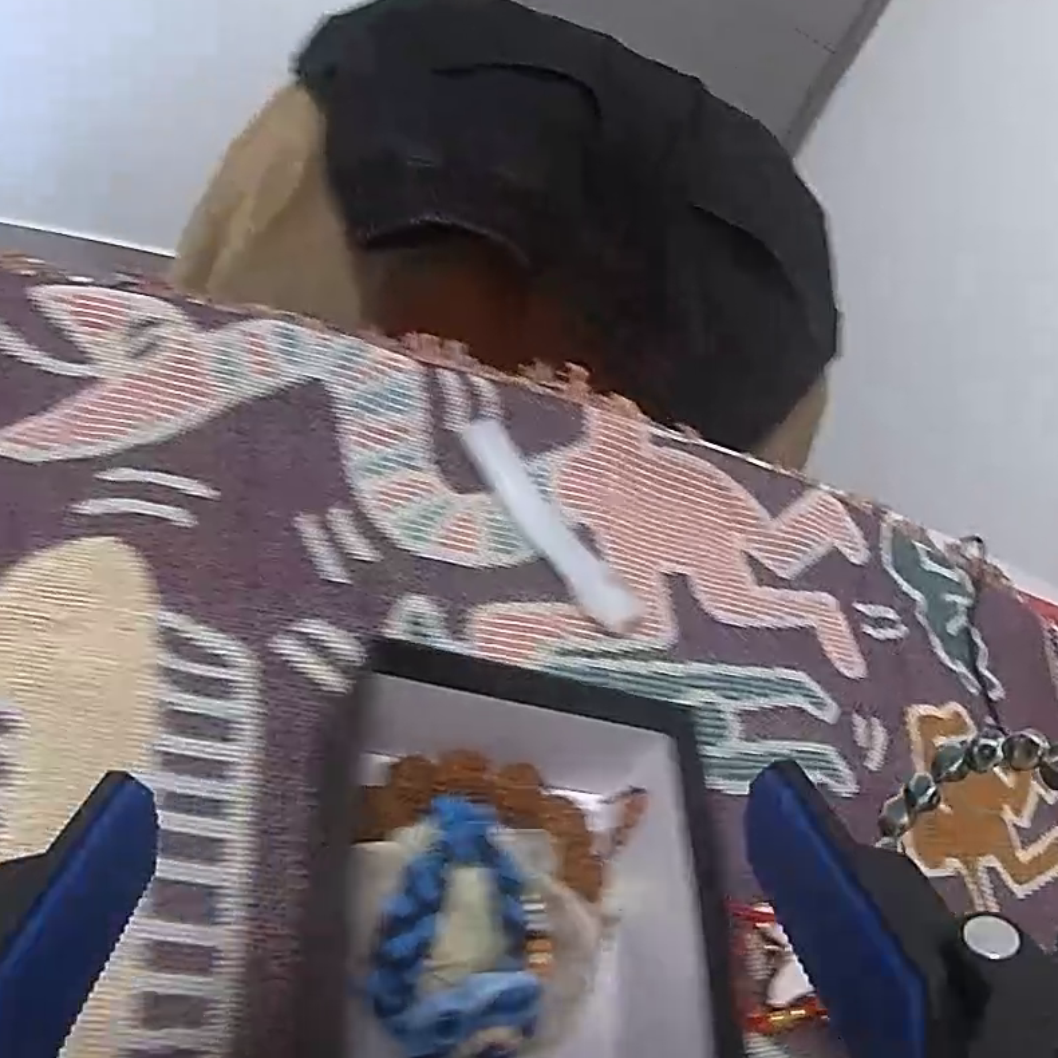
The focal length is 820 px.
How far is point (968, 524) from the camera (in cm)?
103.2
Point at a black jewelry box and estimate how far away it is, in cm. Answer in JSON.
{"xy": [702, 835], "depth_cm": 21.7}
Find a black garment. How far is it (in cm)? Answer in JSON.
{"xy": [572, 188], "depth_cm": 52.5}
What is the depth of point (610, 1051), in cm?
19.4
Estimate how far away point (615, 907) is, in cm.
22.9
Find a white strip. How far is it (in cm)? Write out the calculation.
Position in the image: (548, 533)
Opposite edges: (469, 423), (629, 632)
Apparent size = sqrt((629 - 469)^2 + (632 - 423)^2) = 263 px
Actual size: about 11.9 cm
Distance = focal length * actual size / apparent size = 820 * 11.9 / 263 = 37.1 cm
